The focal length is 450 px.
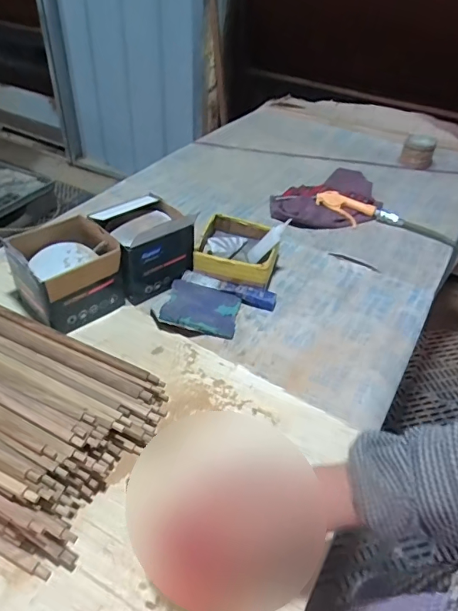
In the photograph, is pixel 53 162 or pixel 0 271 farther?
pixel 53 162

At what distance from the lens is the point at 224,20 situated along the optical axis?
70.01 inches

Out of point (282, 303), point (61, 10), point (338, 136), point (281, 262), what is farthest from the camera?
point (61, 10)

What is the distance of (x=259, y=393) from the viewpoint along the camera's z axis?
0.639 meters

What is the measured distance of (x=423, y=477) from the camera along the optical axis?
0.353 metres

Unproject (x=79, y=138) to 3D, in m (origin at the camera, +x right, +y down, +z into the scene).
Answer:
(-0.796, -0.886, 2.416)

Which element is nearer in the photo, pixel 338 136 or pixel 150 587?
pixel 150 587

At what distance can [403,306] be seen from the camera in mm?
791

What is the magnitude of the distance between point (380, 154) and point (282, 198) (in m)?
0.415

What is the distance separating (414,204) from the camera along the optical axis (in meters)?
1.029

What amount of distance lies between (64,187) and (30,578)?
211.5 cm

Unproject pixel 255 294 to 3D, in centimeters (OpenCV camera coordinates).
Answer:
(4.4, -1.9, 77.2)

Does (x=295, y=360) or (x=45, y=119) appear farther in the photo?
(x=45, y=119)

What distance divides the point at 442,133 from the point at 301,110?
1.423ft

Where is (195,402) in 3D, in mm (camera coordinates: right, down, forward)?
(-46, 133, 622)

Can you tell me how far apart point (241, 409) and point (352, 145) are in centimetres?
94.9

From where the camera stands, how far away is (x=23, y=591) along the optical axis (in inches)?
17.56

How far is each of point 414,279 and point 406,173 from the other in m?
0.431

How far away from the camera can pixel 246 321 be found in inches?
29.52

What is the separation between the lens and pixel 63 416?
524 mm

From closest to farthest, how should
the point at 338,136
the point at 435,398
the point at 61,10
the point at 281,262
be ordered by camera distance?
the point at 281,262
the point at 338,136
the point at 435,398
the point at 61,10

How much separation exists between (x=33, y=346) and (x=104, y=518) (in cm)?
25.6

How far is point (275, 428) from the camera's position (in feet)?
1.955
